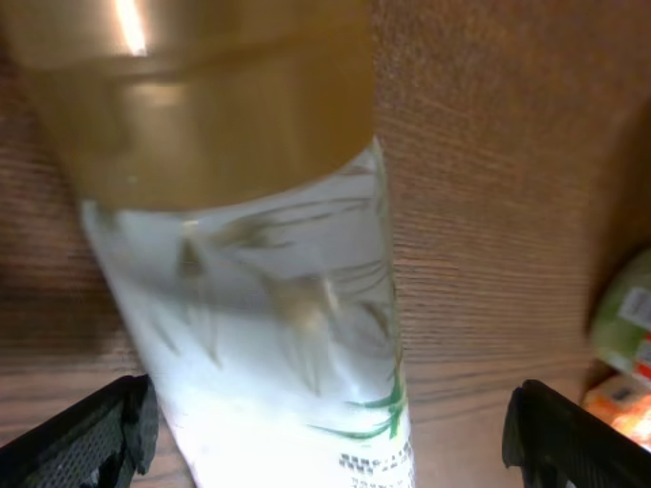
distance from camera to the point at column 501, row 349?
About 18.9 cm.

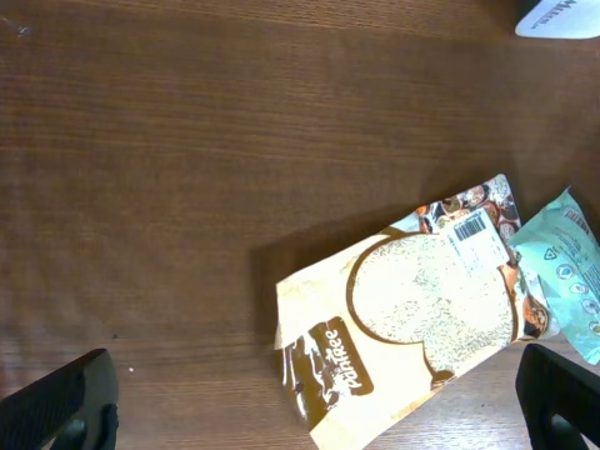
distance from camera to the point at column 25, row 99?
About 30.2 cm.

